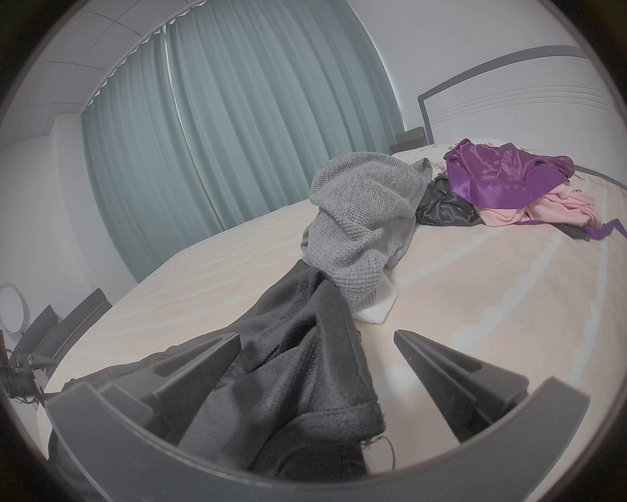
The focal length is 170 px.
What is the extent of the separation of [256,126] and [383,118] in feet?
3.29

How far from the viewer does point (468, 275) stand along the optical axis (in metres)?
0.12

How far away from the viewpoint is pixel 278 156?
1.14 metres

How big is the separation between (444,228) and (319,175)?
189 millimetres

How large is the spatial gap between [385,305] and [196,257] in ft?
2.30

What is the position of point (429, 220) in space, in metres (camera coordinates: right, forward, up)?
(0.169, 0.214, 0.044)

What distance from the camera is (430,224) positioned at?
214 mm

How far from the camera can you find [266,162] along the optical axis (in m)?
1.15

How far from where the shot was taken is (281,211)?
0.84 meters

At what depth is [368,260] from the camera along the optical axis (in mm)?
113

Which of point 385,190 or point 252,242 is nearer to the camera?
point 385,190

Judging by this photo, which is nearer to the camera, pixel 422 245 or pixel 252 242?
pixel 422 245

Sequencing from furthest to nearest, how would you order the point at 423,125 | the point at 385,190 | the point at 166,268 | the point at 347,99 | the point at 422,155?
1. the point at 347,99
2. the point at 423,125
3. the point at 166,268
4. the point at 422,155
5. the point at 385,190

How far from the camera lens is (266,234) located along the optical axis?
0.48 meters

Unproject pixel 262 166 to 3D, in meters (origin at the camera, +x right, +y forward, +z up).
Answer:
(-0.379, 1.159, 0.635)

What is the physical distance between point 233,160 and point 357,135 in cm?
97.6

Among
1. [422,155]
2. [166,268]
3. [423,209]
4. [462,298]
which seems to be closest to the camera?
[462,298]

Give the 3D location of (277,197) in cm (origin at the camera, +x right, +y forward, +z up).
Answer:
(-27.7, 126.3, 41.1)

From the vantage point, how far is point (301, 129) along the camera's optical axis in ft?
3.51

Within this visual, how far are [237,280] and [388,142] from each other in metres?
1.53

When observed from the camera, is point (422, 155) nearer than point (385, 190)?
No

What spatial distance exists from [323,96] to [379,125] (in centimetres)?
50.2

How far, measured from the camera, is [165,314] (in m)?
0.24
